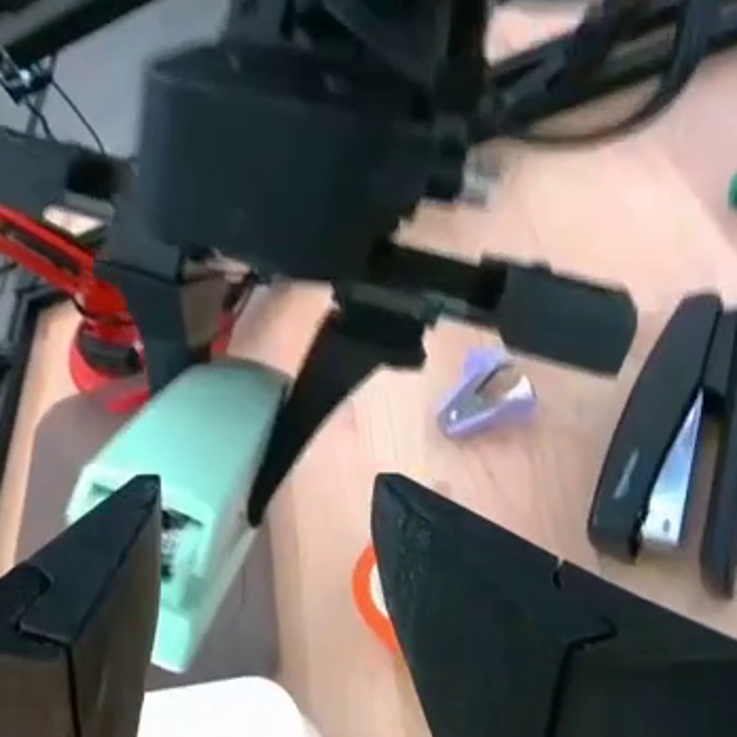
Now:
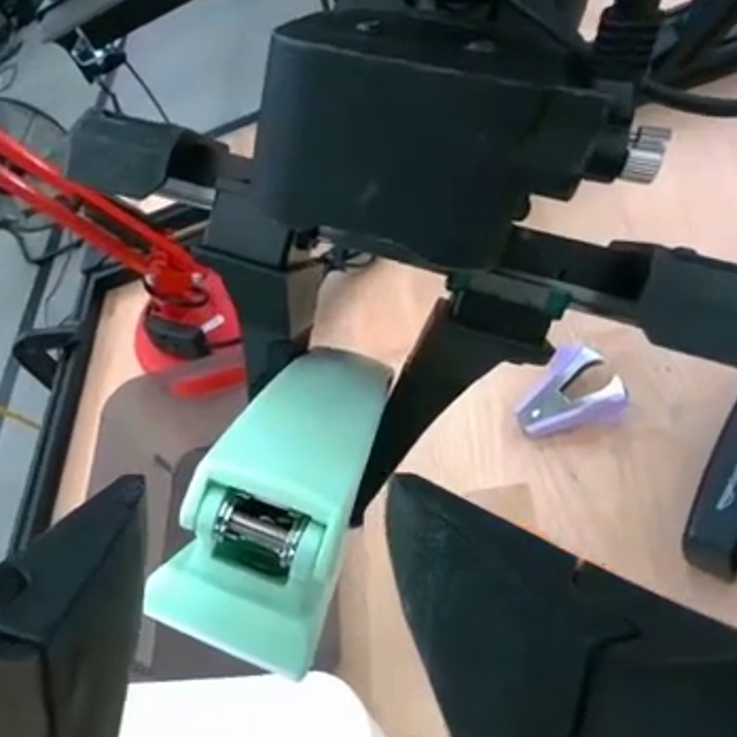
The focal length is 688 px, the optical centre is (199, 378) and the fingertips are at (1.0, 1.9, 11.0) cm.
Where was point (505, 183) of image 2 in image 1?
[365, 206]
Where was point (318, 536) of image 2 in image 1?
[197, 534]
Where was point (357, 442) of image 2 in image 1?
[244, 444]
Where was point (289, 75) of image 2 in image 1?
[159, 107]
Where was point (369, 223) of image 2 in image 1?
[240, 242]
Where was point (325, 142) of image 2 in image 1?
[203, 171]
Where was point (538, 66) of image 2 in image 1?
[385, 103]
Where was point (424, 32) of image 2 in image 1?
[291, 68]
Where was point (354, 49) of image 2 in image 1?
[219, 84]
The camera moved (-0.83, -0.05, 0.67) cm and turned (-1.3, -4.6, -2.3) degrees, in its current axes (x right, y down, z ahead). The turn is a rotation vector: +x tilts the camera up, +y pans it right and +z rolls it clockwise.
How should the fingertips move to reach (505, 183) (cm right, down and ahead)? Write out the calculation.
Match in image 1: (365, 206)
Lens distortion: small
Corrected for the turn = (365, 206) rotated by (1.3, 4.6, 2.3) degrees = (433, 193)
Parallax in x = 433 − 505 = -72 px
Pixels from centre = 433 − 199 = 234 px
Depth = (focal length × move right − pixels from centre × move ahead) ÷ parallax = (688 × (-0.83) − 234 × 0.67) ÷ (-72) = (-571.04 − 156.78) ÷ (-72) = -727.82 ÷ (-72) = 10.1 cm
Right of the camera = (x − centre x) × depth ÷ focal length = (505 − 199) × 10.1 ÷ 688 = 4.5 cm
Down from the camera = (y − centre y) × depth ÷ focal length = (183 − 378) × 10.1 ÷ 688 = -2.9 cm
Offset = (right, down, depth) − fingertips = (4.5, -2.9, 10.1) − (1.0, 1.9, 11.0) = (3.5, -4.8, -0.9) cm
Between the fingers? no
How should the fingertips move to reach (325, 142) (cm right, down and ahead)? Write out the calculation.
Match in image 1: (203, 171)
Lens distortion: small
Corrected for the turn = (203, 171) rotated by (1.3, 4.6, 2.3) degrees = (267, 154)
Parallax in x = 267 − 325 = -58 px
Pixels from centre = 267 − 199 = 68 px
Depth = (focal length × move right − pixels from centre × move ahead) ÷ parallax = (688 × (-0.83) − 68 × 0.67) ÷ (-58) = (-571.04 − 45.56) ÷ (-58) = -616.6 ÷ (-58) = 10.6 cm
Right of the camera = (x − centre x) × depth ÷ focal length = (325 − 199) × 10.6 ÷ 688 = 1.9 cm
Down from the camera = (y − centre y) × depth ÷ focal length = (142 − 378) × 10.6 ÷ 688 = -3.6 cm
Offset = (right, down, depth) − fingertips = (1.9, -3.6, 10.6) − (1.0, 1.9, 11.0) = (0.9, -5.5, -0.4) cm
Between the fingers? no
